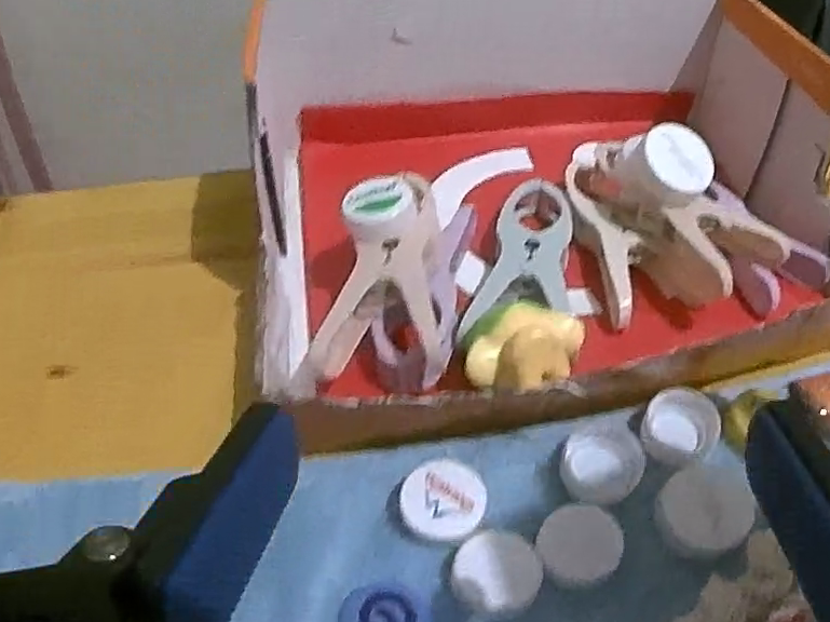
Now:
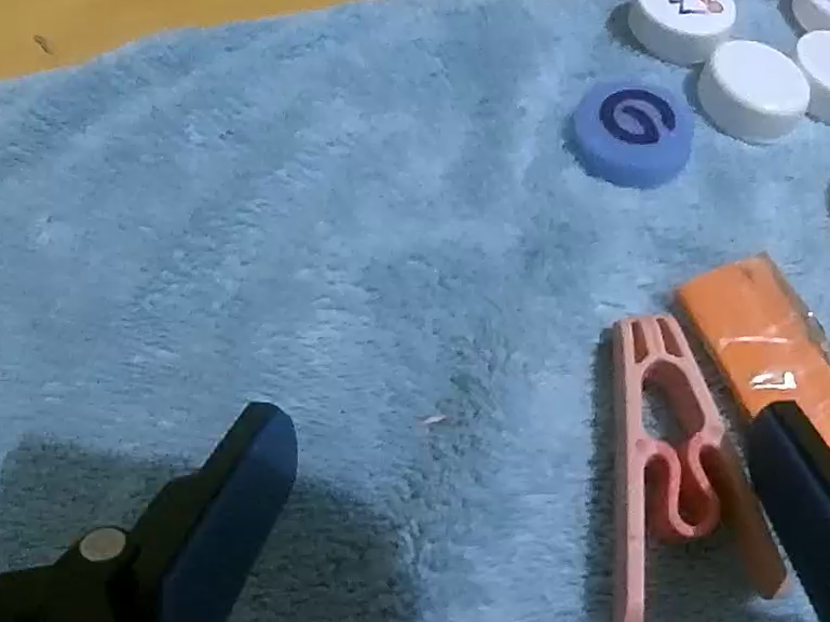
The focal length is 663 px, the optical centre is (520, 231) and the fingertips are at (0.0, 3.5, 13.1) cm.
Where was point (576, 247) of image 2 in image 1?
out of view
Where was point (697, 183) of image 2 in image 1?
out of view
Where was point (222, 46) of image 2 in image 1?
[95, 502]
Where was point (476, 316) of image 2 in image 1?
out of view
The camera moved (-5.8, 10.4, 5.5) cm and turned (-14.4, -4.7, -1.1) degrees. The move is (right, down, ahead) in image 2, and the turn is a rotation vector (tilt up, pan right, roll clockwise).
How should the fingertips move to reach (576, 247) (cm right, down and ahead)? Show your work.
In image 1: out of view, so can't triangulate
Depth ≈ 15.1 cm
Right of the camera = (x - centre x) · depth / focal length = (576 - 520) · 15.1 / 663 = 1.3 cm
Down from the camera = (y - centre y) · depth / focal length = (247 - 231) · 15.1 / 663 = 0.4 cm
From the fingertips = (right, down, depth) - fingertips = (1.3, 0.4, 15.1) - (0.0, 3.5, 13.1) = (1.3, -3.1, 2.0) cm
If I closed now, would that point be between the fingertips? no
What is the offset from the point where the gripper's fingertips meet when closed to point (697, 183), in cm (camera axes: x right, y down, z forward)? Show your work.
In image 1: out of view, so can't triangulate
Depth ≈ 16.3 cm
Right of the camera = (x - centre x) · depth / focal length = (697 - 520) · 16.3 / 663 = 4.4 cm
Down from the camera = (y - centre y) · depth / focal length = (183 - 231) · 16.3 / 663 = -1.2 cm
From the fingertips = (right, down, depth) - fingertips = (4.4, -1.2, 16.3) - (0.0, 3.5, 13.1) = (4.4, -4.7, 3.2) cm
If I closed now, would that point be between the fingertips? no
